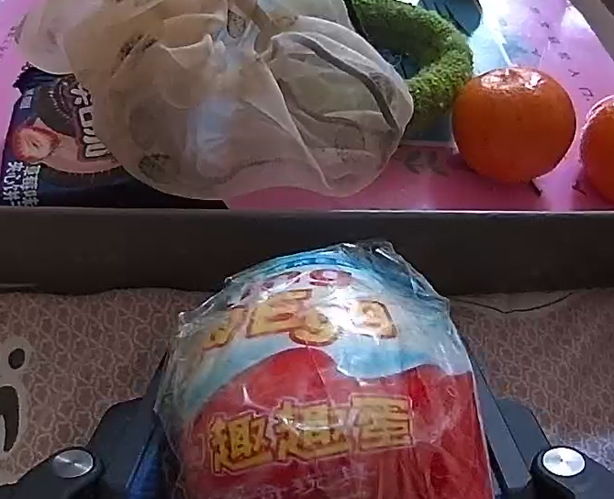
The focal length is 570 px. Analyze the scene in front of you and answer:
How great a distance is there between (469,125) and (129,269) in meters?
0.10

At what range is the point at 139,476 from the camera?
0.08 metres

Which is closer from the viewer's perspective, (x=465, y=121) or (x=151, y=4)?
(x=151, y=4)

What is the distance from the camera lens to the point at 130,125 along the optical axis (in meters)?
0.11

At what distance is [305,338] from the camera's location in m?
0.08

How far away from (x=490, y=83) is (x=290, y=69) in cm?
6.9

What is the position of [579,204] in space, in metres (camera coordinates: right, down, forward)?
(0.089, -0.014, 0.170)

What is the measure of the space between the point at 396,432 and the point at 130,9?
91mm

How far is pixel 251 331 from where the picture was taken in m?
0.09

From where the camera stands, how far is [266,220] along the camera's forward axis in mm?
120

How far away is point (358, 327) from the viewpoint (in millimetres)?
85

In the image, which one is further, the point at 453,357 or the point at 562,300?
the point at 562,300

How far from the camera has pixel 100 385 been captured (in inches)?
4.85

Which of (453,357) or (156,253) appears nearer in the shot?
(453,357)

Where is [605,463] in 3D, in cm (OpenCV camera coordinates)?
(7.3, 5.5, 12.0)

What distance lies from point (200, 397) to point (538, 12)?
0.25 metres

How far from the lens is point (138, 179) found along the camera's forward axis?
0.409 feet

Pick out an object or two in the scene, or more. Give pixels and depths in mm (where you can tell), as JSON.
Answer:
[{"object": "grey box", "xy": [240, 239], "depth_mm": 124}, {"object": "snack packet", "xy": [57, 148], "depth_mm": 130}, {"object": "crumpled mesh bag", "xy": [223, 73]}, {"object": "green fuzzy ring", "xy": [425, 56]}]
